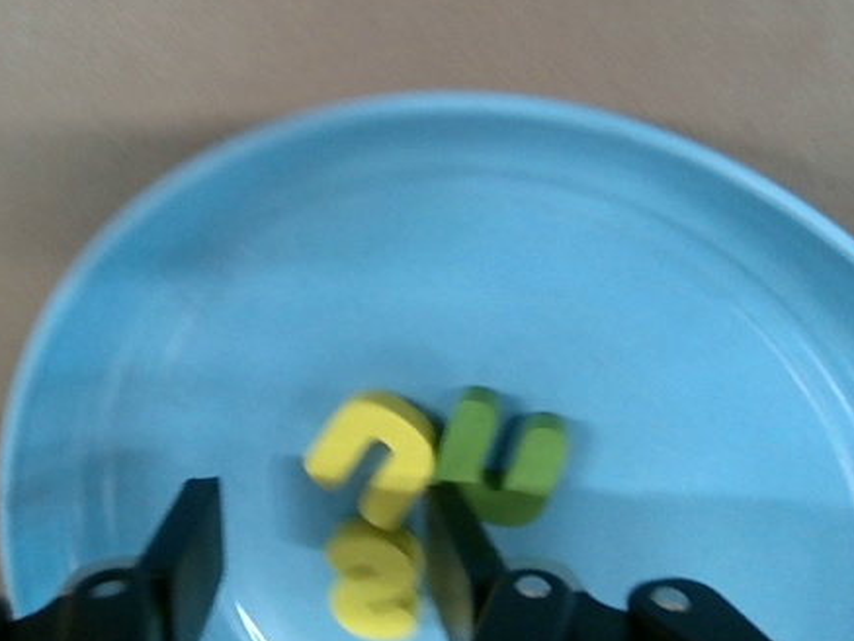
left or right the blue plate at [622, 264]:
right
